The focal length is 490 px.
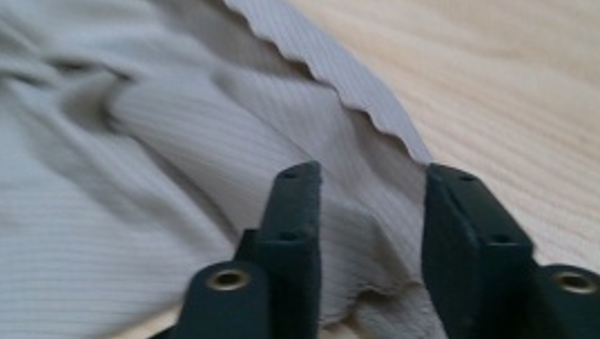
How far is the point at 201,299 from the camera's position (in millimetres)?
67

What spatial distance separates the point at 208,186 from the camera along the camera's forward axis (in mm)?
145

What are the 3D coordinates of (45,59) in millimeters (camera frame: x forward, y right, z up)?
(186, -93, 40)

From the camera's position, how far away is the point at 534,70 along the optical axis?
180 millimetres

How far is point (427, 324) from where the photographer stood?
0.384 ft

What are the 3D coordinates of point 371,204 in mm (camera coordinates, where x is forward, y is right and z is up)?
(140, 21, -10)

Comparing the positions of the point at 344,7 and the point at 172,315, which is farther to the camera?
the point at 344,7

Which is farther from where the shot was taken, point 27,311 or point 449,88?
point 449,88

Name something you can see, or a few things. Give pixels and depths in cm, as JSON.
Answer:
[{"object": "cloth", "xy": [30, 179], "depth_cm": 16.0}]

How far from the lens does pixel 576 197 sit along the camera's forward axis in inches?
5.94

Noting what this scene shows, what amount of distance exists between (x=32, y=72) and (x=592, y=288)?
0.189 meters

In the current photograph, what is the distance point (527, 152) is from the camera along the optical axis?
0.527 ft

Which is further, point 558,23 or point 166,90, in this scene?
point 558,23

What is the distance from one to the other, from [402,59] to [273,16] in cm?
5.1

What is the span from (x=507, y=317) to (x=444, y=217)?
0.066 feet

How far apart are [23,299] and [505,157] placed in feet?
0.490

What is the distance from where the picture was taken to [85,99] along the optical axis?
17.6 cm

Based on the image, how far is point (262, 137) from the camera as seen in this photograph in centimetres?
15.0
